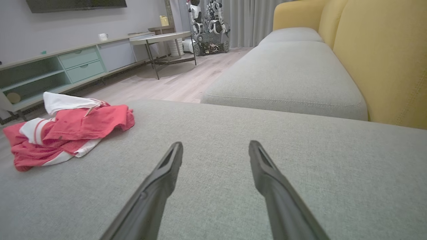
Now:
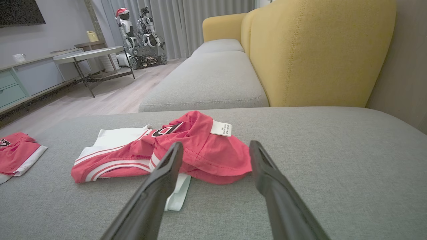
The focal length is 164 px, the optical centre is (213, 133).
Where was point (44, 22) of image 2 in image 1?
[125, 6]
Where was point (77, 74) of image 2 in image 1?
[147, 56]
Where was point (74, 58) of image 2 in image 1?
[146, 41]
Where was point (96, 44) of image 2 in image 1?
[166, 28]
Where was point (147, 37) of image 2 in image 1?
[213, 23]
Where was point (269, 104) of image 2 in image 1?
[369, 117]
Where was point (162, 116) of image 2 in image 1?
[232, 113]
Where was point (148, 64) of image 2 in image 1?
[210, 52]
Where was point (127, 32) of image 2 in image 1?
[195, 18]
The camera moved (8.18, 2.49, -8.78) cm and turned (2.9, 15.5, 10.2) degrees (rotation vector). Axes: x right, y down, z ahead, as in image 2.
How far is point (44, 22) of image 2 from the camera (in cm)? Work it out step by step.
In image 1: (125, 6)
Lens distortion: too large to triangulate
Estimated depth ≈ 206.3 cm
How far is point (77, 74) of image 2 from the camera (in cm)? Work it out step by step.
In image 1: (147, 56)
Lens distortion: small
Without the rotation = (147, 56) rotated by (-2.9, -15.5, -10.2) degrees = (75, 72)
Shift in x = 75 − 77 = -2 px, too small to triangulate
Estimated depth ≈ 230.2 cm
